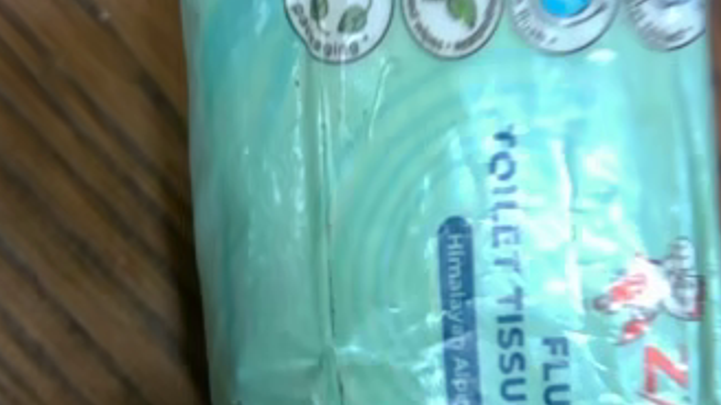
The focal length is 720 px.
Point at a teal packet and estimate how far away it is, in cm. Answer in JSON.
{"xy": [462, 238], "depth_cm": 8.9}
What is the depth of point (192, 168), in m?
0.093
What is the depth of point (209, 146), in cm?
8.8
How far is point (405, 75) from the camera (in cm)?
8.6
